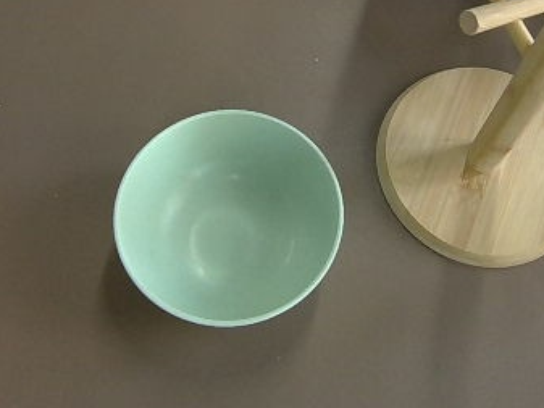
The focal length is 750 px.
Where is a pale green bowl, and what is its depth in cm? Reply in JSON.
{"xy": [228, 216], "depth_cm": 48.5}
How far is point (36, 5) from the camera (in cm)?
55.9
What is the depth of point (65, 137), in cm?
51.4
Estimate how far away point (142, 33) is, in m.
0.557
